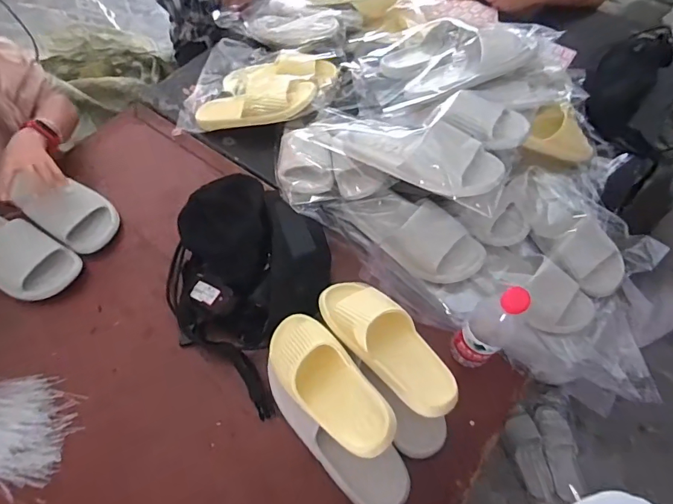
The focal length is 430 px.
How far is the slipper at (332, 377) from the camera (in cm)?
60.0
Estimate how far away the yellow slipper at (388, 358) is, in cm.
62.6
